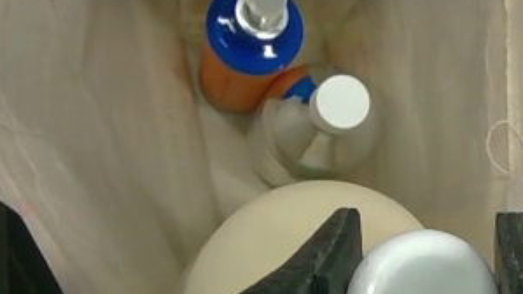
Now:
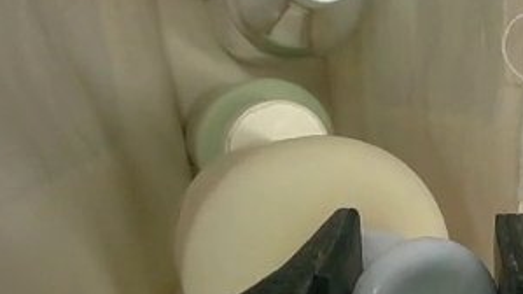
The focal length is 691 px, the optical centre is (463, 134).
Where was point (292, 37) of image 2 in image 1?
[319, 161]
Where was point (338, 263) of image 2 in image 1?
on the gripper
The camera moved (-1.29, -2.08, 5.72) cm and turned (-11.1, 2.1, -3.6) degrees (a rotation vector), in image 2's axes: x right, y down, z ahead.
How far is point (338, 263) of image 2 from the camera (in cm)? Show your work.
Same point in image 1: it moves with the camera, so can't triangulate
Depth ~ 11.4 cm
